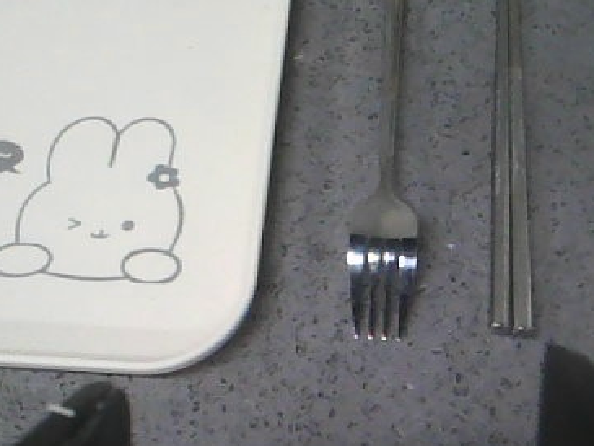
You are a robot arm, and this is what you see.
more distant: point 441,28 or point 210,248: point 441,28
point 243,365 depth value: 27 centimetres
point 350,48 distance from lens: 33 centimetres
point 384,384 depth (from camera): 26 centimetres
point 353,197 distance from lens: 30 centimetres
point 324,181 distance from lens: 30 centimetres
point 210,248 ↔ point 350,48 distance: 11 centimetres
